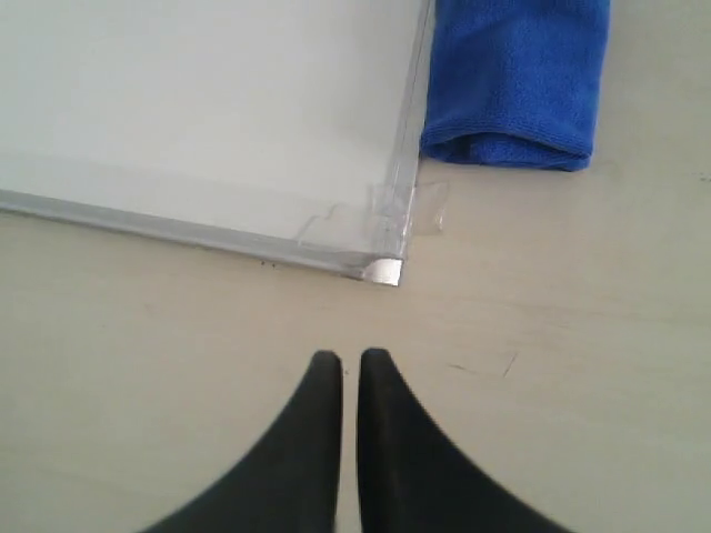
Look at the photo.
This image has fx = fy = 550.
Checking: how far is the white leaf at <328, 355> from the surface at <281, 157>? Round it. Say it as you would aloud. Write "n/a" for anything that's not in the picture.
n/a
Distance from camera to the surface at <89, 386>: does it exceed 20 centimetres?
Yes
